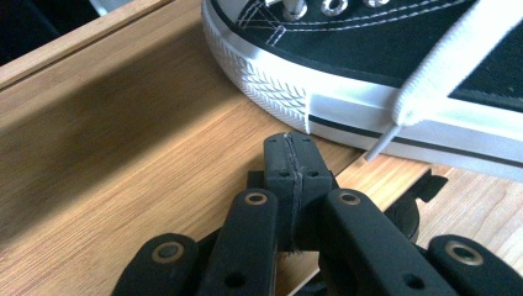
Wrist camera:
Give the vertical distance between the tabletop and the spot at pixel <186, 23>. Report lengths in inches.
0.0
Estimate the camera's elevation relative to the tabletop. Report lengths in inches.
4.0
